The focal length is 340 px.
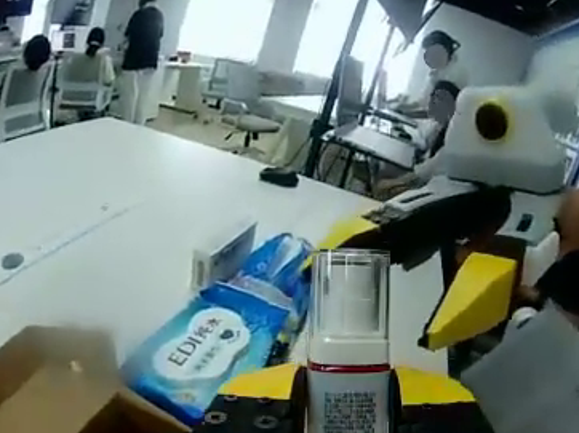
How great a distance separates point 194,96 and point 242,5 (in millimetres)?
1503

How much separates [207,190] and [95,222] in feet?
0.858

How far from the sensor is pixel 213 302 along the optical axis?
0.360 m

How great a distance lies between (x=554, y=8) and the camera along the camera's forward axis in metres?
2.236

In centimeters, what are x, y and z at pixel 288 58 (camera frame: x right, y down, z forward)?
(-7.4, -213.7, 423.2)

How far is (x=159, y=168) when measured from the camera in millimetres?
762

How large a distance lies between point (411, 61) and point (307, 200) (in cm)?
345.3

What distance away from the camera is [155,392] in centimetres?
23.7

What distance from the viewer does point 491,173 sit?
17.3 cm

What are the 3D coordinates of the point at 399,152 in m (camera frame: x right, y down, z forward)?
(0.346, -0.205, 1.022)

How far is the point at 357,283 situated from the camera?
10.8cm

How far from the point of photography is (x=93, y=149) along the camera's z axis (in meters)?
0.788

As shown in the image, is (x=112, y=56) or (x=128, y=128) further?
(x=112, y=56)

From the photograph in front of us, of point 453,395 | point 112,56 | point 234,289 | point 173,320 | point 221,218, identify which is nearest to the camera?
point 453,395

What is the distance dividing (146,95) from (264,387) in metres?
4.051

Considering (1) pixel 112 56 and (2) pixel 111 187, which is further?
(1) pixel 112 56

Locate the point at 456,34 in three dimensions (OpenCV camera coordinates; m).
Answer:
(1.961, -2.272, 3.326)

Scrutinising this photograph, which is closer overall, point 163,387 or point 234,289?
point 163,387

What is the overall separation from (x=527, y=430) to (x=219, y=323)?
33.1 centimetres

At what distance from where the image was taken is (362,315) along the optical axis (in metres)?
0.105

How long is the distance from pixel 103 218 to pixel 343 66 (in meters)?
0.779

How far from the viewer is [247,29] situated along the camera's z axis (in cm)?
427.0

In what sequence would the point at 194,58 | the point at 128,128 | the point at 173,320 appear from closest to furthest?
the point at 173,320 < the point at 128,128 < the point at 194,58
